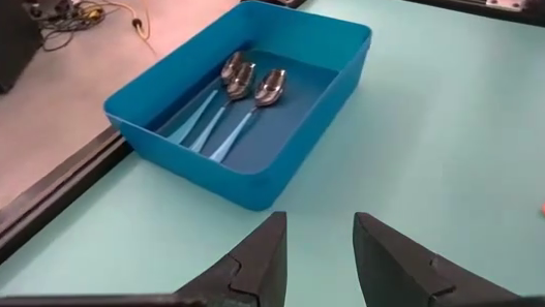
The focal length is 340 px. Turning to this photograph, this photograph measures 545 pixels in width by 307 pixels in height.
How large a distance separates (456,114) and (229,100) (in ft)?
0.873

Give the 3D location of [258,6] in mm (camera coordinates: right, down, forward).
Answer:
(-19, -195, 455)

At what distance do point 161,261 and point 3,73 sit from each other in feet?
7.504

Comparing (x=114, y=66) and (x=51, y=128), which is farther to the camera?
(x=114, y=66)

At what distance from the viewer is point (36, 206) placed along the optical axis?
12.45 inches

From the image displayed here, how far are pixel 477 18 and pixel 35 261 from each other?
2.086ft

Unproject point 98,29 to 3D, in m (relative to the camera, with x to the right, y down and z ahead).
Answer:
(-1.217, -0.870, 2.443)

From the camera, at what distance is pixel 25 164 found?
1.608 metres

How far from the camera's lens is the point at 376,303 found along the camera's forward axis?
0.080m

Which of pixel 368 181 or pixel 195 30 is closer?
pixel 368 181

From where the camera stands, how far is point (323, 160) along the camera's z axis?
13.51 inches

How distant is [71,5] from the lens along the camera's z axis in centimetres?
264.1

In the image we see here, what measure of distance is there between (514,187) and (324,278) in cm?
20.3

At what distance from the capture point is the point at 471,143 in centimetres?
34.1

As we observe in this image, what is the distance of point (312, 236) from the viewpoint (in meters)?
0.287

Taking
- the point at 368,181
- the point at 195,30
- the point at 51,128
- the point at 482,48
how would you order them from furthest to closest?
the point at 195,30, the point at 51,128, the point at 482,48, the point at 368,181

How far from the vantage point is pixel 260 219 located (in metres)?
0.303

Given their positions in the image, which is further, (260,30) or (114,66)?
(114,66)

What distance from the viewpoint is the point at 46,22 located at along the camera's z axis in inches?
99.78

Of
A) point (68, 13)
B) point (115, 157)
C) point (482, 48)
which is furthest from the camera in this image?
point (68, 13)

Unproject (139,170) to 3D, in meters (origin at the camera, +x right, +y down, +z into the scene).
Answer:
(-0.138, 0.017, 0.355)

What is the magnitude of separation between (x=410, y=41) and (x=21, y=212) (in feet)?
1.656

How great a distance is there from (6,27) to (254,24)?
7.455ft
